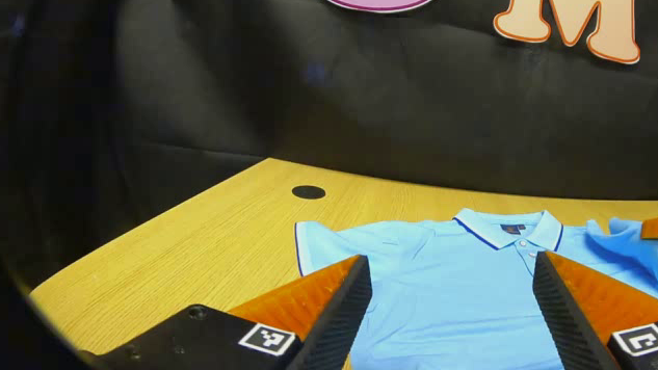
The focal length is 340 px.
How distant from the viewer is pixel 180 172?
29.72 inches

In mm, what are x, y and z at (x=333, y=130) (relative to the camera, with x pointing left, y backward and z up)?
(-7, -643, 118)

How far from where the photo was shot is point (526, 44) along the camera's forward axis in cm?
46.5

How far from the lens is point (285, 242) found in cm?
40.8

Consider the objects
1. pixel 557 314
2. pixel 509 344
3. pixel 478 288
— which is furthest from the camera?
pixel 478 288

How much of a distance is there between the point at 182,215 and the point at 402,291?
1.023 ft

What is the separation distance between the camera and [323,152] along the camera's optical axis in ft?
2.205

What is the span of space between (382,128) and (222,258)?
40.0 cm

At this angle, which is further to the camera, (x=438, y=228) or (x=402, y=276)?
(x=438, y=228)

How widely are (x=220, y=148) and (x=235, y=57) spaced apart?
0.716 feet

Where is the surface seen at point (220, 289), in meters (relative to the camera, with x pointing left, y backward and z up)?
(0.115, -0.304, -0.117)

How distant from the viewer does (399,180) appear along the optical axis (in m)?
0.651

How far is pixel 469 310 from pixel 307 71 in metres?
0.528

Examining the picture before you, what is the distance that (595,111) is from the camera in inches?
18.42

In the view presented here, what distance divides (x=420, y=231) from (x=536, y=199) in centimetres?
30.3

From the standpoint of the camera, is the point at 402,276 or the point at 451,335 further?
the point at 402,276

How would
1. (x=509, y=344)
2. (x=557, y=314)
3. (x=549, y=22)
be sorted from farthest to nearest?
(x=549, y=22)
(x=509, y=344)
(x=557, y=314)

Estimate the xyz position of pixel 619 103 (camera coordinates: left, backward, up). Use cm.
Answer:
(-55.2, -44.3, 16.2)

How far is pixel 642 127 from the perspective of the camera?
1.445ft

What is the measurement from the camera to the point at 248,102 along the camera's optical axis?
0.664 m

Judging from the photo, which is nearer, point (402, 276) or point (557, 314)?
point (557, 314)

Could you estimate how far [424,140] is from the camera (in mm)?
598

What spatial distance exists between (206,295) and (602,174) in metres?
0.716
